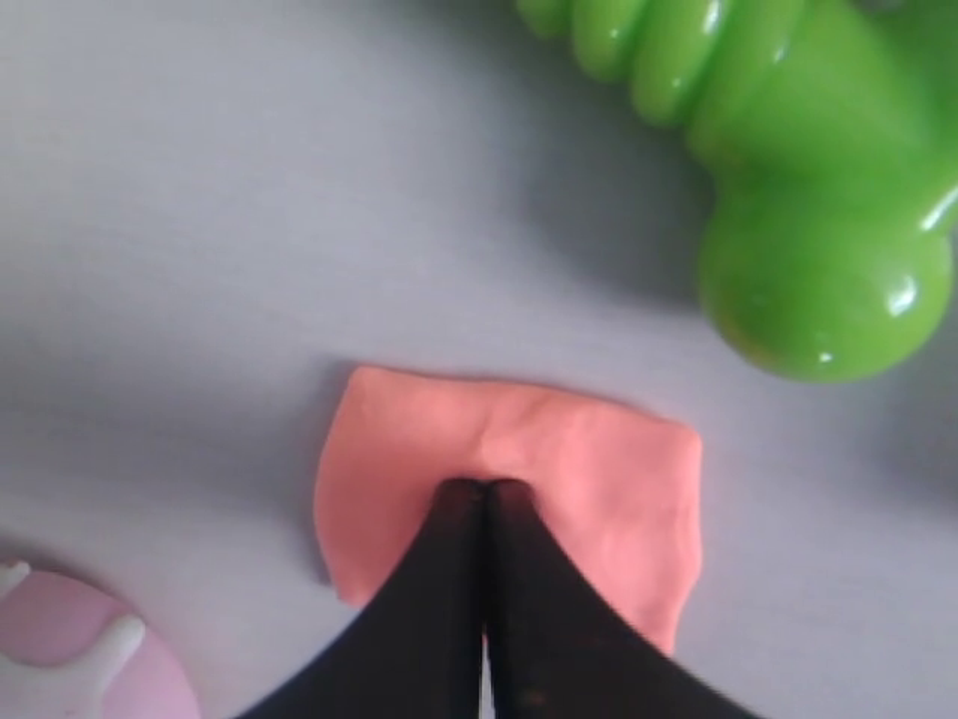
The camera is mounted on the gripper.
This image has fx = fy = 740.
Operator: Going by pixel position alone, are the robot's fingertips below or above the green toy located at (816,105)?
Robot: Below.
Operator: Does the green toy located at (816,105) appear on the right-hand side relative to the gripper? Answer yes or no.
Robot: Yes.
